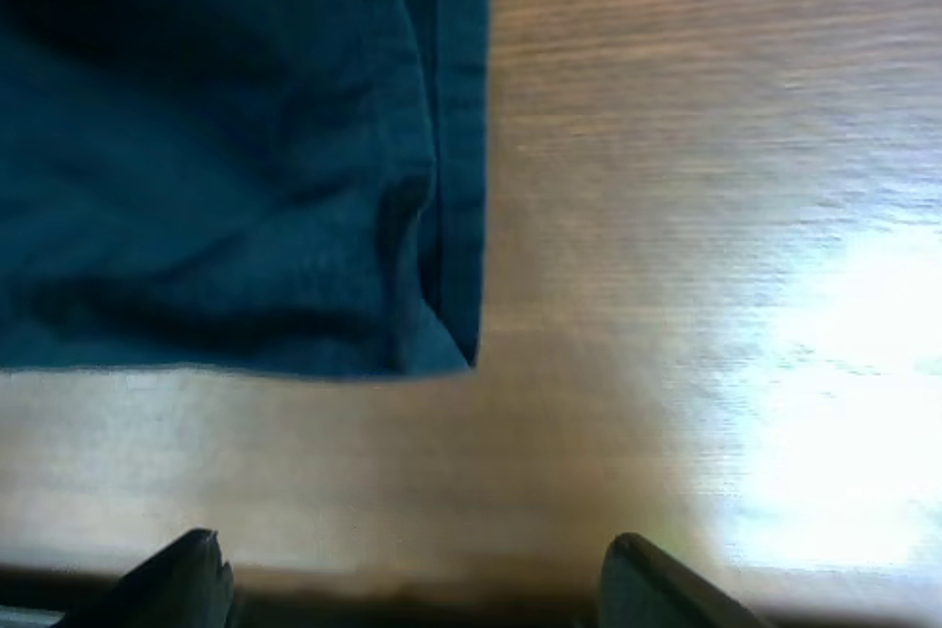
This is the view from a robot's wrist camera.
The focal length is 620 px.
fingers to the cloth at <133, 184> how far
Estimated at 14.1 cm.

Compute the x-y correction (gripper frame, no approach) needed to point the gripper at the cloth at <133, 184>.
Go 8.2 cm to the left and 3.6 cm up.

